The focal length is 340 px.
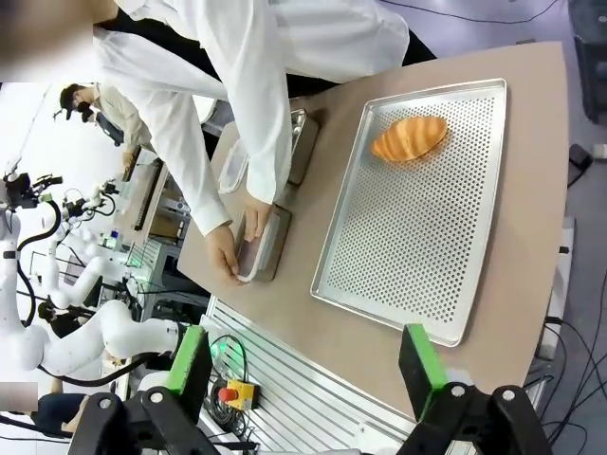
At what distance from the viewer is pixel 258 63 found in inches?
20.68

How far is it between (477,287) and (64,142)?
14.096 ft

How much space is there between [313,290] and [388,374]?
0.22m

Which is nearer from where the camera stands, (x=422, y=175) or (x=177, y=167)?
(x=422, y=175)

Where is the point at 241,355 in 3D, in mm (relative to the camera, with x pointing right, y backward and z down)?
(-195, -1006, 378)

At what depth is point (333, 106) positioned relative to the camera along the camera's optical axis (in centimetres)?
77.5

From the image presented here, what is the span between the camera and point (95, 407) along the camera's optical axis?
7.9 centimetres

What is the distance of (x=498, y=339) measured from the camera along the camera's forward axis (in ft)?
1.19

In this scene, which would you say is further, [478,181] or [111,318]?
[111,318]

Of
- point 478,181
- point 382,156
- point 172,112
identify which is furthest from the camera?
point 172,112

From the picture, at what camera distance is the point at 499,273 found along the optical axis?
390mm

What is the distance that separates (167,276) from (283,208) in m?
1.52

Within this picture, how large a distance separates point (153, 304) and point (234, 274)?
1.49 metres

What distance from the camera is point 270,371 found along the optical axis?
88.3cm

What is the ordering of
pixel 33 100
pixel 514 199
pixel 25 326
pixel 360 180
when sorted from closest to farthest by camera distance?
1. pixel 514 199
2. pixel 360 180
3. pixel 25 326
4. pixel 33 100

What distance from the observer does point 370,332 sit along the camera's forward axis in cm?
51.8

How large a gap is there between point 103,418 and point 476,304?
0.43 meters

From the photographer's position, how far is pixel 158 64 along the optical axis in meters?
0.58

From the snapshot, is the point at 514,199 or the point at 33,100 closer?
the point at 514,199

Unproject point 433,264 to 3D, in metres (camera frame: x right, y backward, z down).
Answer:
(0.185, -0.468, 0.045)

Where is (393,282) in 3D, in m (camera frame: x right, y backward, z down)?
(0.136, -0.513, 0.076)

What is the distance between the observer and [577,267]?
3.447 ft

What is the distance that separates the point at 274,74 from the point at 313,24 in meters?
0.18
